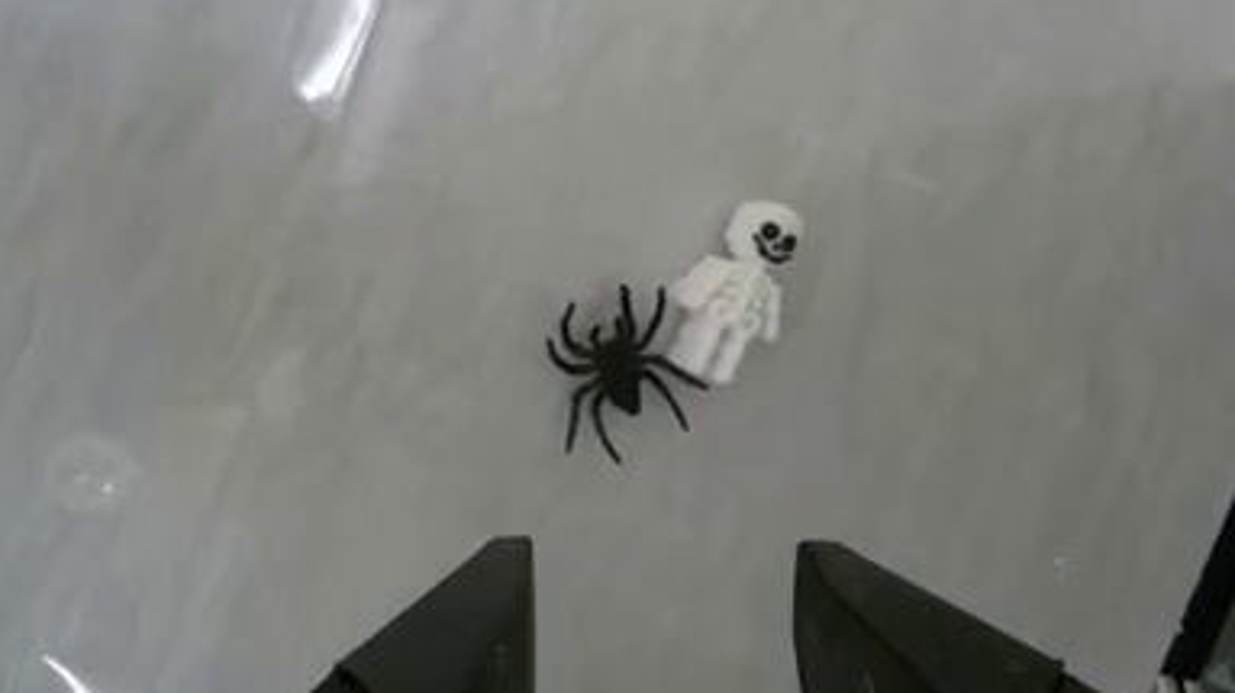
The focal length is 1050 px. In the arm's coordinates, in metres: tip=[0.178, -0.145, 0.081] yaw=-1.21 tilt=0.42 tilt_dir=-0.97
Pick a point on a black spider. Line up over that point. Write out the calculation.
Black spider: pixel (614, 375)
Where the gripper would land: (439, 403)
Error right in the image ≈ 0.033 m
Error up in the image ≈ 0.003 m
Image right, in the arm's axes = (cos(yaw), sin(yaw)) = (cos(-1.21), sin(-1.21)) = (0.353, -0.936)
Image up, in the arm's axes = (-sin(yaw), cos(yaw)) = (0.936, 0.353)
Move = error right · image right + error up · image up = 0.033 · (0.353, -0.936) + 0.003 · (0.936, 0.353) = (0.014, -0.030) m
Target = tip + move = (0.178, -0.145) + (0.014, -0.030) = (0.192, -0.175) m
Distance to move = √(0.014² + (-0.030)²) = 0.033 m
Already lined up (within 0.02 m)? 0.033 ≥ 0.02, so no
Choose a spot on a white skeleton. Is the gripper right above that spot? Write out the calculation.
White skeleton: pixel (733, 294)
Where the gripper would land: (439, 403)
Error right in the image ≈ 0.056 m
Error up in the image ≈ 0.017 m
Image right, in the arm's axes = (cos(yaw), sin(yaw)) = (cos(-1.21), sin(-1.21)) = (0.353, -0.936)
Image up, in the arm's axes = (-sin(yaw), cos(yaw)) = (0.936, 0.353)
Move = error right · image right + error up · image up = 0.056 · (0.353, -0.936) + 0.017 · (0.936, 0.353) = (0.036, -0.046) m
Target = tip + move = (0.178, -0.145) + (0.036, -0.046) = (0.214, -0.191) m
Distance to move = √(0.036² + (-0.046)²) = 0.058 m
Lined up (within 0.02 m)? 0.058 ≥ 0.02, so no
